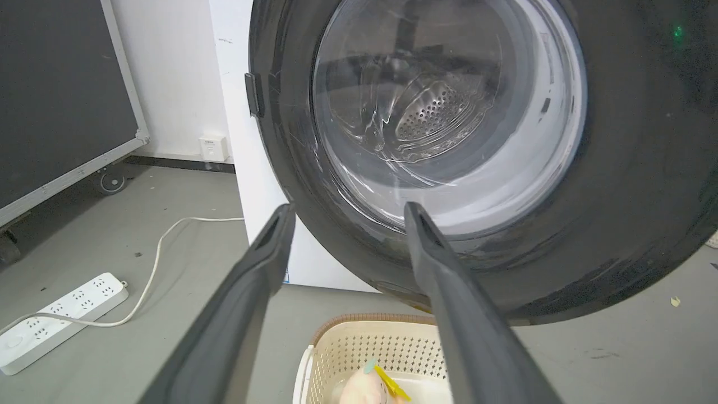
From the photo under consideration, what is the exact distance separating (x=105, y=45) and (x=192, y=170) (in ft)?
1.663

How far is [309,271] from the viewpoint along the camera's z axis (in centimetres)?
61.7

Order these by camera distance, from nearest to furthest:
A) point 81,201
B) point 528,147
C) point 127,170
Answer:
point 528,147, point 81,201, point 127,170

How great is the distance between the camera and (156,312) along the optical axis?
1.980ft

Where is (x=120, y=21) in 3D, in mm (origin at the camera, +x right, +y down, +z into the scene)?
(-769, -571, 853)

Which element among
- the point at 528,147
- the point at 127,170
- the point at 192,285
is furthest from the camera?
the point at 127,170

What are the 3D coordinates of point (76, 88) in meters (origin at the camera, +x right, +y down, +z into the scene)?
(-0.806, -0.308, 0.752)

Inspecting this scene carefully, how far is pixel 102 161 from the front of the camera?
34.10 inches

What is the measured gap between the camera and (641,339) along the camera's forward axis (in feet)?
1.956

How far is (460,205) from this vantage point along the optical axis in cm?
50.2

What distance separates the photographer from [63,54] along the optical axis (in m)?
0.697

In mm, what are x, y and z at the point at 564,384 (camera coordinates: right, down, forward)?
(414, 374, 517)

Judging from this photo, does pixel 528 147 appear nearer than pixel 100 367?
Yes

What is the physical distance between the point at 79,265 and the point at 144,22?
76.5 cm

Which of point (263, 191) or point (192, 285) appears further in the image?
point (192, 285)

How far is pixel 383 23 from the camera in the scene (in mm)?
388

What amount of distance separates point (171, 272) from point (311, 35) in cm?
67.6

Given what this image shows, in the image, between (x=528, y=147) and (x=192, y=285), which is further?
(x=192, y=285)

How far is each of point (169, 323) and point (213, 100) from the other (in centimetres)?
74.9

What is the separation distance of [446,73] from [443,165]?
0.497 ft

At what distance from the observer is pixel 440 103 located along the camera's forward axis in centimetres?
44.6

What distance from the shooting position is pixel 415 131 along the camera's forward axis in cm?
47.4

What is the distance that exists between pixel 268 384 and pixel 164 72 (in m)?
1.033
